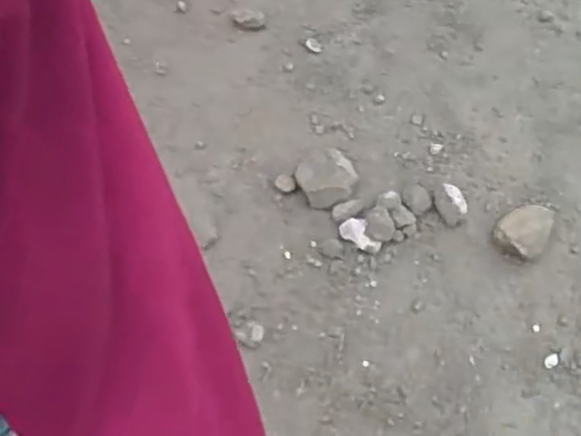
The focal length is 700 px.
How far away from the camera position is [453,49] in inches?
62.68

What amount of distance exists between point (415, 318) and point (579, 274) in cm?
32.8

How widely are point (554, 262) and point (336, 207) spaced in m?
0.440

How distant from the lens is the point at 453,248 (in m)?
1.348

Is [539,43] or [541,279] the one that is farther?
[539,43]

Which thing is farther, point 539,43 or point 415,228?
point 539,43

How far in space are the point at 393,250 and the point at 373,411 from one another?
30.5 centimetres

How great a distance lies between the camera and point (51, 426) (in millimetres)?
374

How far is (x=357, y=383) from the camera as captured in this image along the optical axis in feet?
4.071

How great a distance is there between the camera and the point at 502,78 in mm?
1544

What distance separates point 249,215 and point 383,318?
0.341m

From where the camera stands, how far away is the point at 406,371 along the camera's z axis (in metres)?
1.237

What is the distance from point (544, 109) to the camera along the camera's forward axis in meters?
1.480

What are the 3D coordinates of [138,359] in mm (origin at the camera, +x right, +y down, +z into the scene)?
(-70, 66, 347)

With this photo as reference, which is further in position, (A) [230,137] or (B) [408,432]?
(A) [230,137]

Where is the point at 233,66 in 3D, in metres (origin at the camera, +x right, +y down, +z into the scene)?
(-0.124, -0.344, 1.614)

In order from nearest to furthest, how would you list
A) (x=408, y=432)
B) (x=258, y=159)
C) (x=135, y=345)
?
(x=135, y=345) → (x=408, y=432) → (x=258, y=159)

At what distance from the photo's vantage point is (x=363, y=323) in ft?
4.231

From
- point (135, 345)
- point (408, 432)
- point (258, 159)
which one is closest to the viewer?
point (135, 345)

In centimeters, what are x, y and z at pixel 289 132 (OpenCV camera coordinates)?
(0.2, -18.2, 150.4)

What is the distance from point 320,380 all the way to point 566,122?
0.761 meters

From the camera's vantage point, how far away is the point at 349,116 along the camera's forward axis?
1.520m

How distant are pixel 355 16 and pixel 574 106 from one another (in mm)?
555
